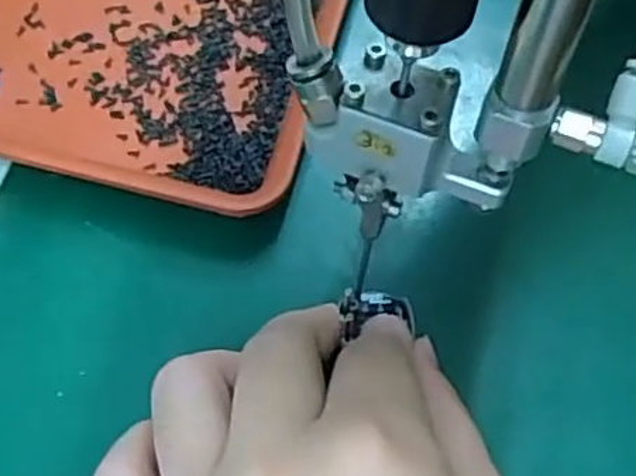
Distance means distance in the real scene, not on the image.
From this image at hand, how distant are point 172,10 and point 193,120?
0.179 ft

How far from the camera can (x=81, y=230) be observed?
0.293 m

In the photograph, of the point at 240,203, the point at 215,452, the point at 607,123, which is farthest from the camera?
the point at 240,203

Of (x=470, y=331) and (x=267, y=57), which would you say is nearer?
(x=470, y=331)

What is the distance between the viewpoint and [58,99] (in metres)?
0.312

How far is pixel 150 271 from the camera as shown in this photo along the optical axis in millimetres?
287

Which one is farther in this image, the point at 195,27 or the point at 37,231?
the point at 195,27

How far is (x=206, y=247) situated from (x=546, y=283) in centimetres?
11.7

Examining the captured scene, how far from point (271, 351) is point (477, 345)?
3.62 inches

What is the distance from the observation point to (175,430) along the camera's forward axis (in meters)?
0.204

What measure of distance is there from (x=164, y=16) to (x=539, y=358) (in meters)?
0.193

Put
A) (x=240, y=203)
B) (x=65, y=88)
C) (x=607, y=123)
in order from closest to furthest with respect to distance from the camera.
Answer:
1. (x=607, y=123)
2. (x=240, y=203)
3. (x=65, y=88)

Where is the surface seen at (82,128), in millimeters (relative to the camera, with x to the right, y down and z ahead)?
(-85, -39, 304)

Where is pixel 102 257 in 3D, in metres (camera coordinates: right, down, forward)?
(-0.074, 0.007, 0.288)

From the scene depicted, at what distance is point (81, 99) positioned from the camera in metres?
0.312

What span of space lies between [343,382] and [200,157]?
0.426ft

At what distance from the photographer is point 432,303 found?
28.1 centimetres

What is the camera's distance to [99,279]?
0.285 metres

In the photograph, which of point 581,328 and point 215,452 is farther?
point 581,328

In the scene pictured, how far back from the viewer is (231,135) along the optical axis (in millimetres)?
305

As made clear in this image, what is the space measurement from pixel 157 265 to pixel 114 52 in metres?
0.090

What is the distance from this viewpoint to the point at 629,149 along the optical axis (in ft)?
0.574

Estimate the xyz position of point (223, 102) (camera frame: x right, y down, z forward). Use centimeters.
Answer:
(-3.5, -5.1, 31.3)
